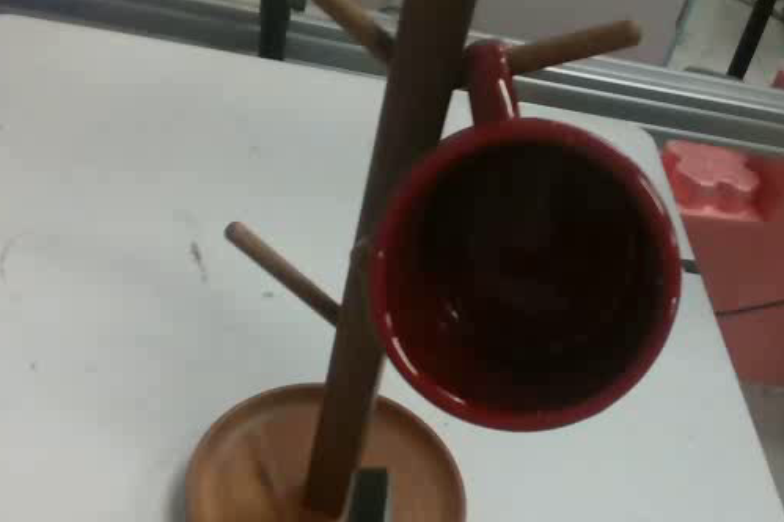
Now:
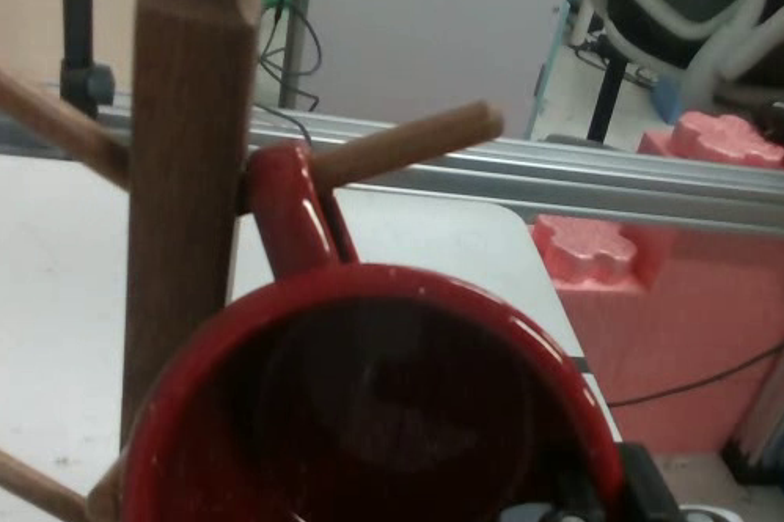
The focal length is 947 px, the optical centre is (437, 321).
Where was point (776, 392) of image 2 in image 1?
out of view
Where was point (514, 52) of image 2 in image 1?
out of view
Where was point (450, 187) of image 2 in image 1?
[587, 107]
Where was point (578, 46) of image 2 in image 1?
out of view
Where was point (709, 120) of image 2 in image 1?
out of view
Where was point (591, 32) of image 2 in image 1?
out of view
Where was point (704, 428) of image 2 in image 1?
out of view
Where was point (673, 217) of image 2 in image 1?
out of view
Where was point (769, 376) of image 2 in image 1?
out of view
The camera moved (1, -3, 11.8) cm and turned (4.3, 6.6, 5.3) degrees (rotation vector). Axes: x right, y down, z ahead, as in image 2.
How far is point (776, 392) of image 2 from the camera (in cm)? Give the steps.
Match in image 1: out of view, so can't triangulate
Depth ≈ 135.2 cm
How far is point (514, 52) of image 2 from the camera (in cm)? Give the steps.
Match in image 1: out of view, so can't triangulate
Depth ≈ 113.6 cm
